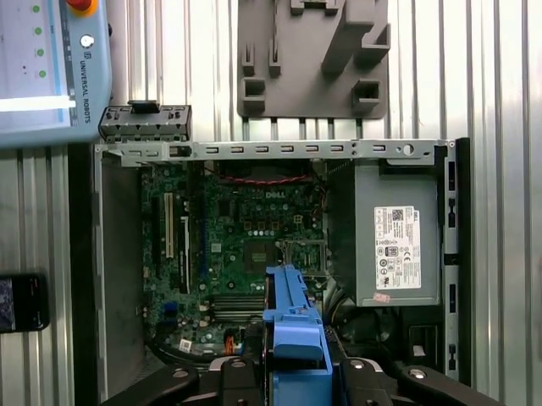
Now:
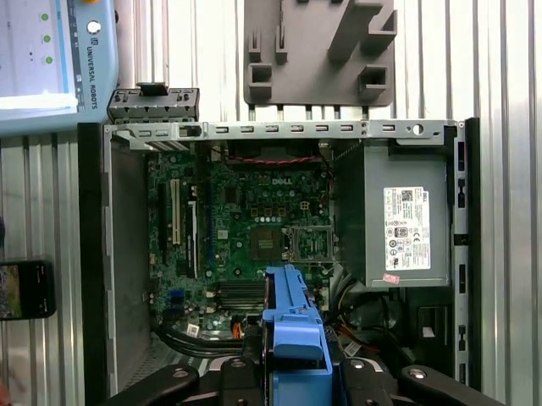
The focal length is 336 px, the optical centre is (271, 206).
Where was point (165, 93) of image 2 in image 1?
[156, 111]
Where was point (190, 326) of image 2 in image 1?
[182, 341]
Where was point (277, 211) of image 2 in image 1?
[270, 225]
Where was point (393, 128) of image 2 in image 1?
[383, 148]
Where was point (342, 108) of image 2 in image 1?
[336, 121]
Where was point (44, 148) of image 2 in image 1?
[38, 160]
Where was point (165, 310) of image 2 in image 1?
[159, 323]
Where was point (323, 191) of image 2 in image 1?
[317, 205]
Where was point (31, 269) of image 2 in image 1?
[25, 282]
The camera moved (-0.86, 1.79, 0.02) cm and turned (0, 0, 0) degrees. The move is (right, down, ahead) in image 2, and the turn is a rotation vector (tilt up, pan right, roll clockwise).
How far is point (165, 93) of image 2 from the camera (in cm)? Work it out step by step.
Match in image 1: (156, 111)
Lens distortion: small
Without the rotation = (156, 111) rotated by (0, 0, 0) degrees = (156, 111)
Shift in y = 111 - 93 = 18 px
Pixels from centre = 111 - 206 = -95 px
Depth = (focal length × move down - pixels from centre × move ahead) / shift = (336 × 1.79 - (-95) × 0.02) / 18 = (601.44 - (-1.9)) / 18 = 603.34 / 18 = 33.5 cm
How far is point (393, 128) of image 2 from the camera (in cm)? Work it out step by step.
Match in image 1: (383, 148)
Lens distortion: small
Without the rotation = (383, 148) rotated by (0, 0, 0) degrees = (383, 148)
Shift in y = 148 - 128 = 20 px
Pixels from centre = 148 - 206 = -58 px
Depth = (focal length × move down - pixels from centre × move ahead) / shift = (336 × 1.79 - (-58) × 0.02) / 20 = (601.44 - (-1.16)) / 20 = 602.6 / 20 = 30.1 cm
